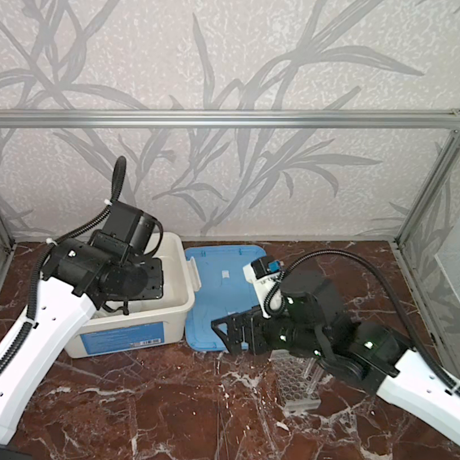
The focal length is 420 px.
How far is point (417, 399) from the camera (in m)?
0.483
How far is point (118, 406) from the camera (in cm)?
91.3
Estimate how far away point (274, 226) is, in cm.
125.6
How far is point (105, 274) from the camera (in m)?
0.493
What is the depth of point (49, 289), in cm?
48.2
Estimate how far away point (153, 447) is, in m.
0.857
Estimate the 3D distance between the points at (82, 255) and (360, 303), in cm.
84.0
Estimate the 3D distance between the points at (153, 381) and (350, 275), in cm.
63.0
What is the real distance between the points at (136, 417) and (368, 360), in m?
0.558
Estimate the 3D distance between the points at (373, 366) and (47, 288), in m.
0.392
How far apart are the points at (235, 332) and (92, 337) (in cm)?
39.4
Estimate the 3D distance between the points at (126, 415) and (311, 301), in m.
0.546
